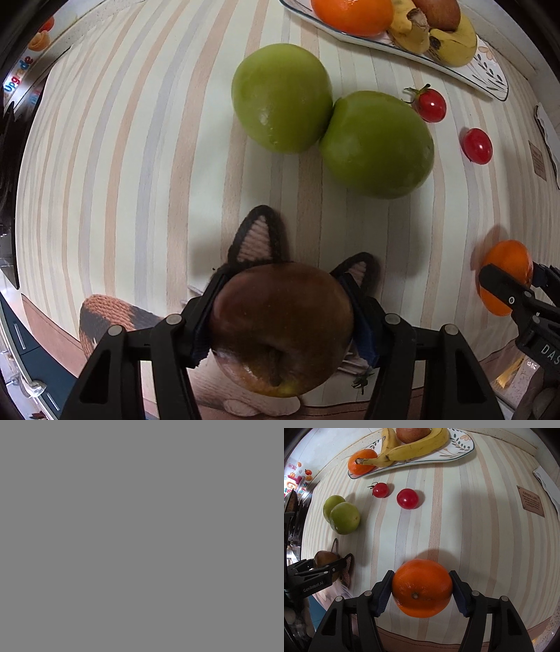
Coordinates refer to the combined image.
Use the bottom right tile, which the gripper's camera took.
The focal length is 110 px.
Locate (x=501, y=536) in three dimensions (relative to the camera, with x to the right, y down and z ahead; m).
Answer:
(0.110, -0.011, 0.117)

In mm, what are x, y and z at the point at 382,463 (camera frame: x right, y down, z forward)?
(-69, -142, 138)

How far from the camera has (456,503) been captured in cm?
13.4

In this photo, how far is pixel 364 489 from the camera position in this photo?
176mm

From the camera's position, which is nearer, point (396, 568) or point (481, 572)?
point (481, 572)

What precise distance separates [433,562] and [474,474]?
15.6 centimetres

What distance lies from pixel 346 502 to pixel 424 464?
0.147m

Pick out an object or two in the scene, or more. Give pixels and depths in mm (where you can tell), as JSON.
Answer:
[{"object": "red apple", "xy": [411, 434]}, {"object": "patterned plate", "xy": [463, 447]}, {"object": "orange", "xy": [422, 587], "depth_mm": 78}, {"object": "brown label", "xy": [530, 501]}]

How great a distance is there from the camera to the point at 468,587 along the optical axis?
80mm

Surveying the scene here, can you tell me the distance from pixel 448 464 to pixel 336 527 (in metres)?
0.214

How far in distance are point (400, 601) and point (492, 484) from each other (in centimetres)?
20.2

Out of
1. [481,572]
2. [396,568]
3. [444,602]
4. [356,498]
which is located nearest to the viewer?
[444,602]

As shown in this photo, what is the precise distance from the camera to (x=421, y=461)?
0.130 metres

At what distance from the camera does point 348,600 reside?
62mm

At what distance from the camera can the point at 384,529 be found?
0.154m

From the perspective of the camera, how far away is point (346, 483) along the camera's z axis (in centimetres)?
20.0

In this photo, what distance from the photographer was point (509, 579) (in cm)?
10.8

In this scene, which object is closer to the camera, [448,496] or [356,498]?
[448,496]
